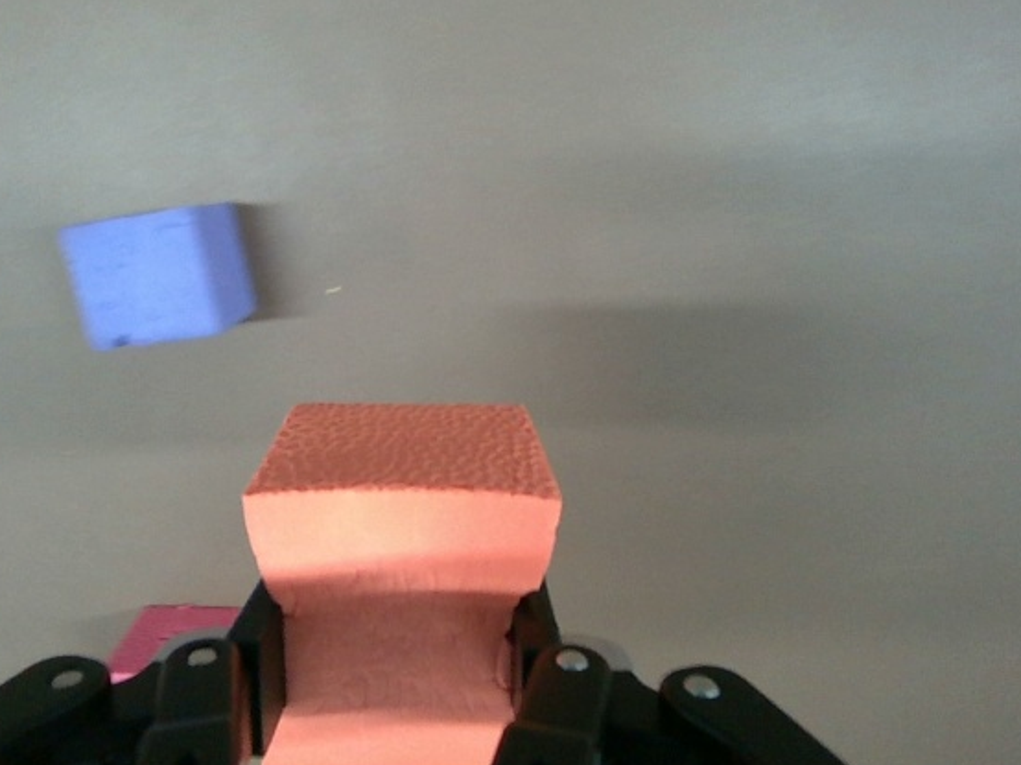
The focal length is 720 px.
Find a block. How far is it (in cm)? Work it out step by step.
Position in the image: (155, 277)
Endpoints: (75, 292), (247, 262)
Size in pixels = √((247 - 75)² + (292 - 262)²) = 175 px
Actual size ≈ 8.2 cm
Distance = focal length · actual size / size in pixels = 720 · 8.2 / 175 = 33.7 cm
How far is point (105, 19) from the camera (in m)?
0.343
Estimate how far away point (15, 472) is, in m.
0.408
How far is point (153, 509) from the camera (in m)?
0.413
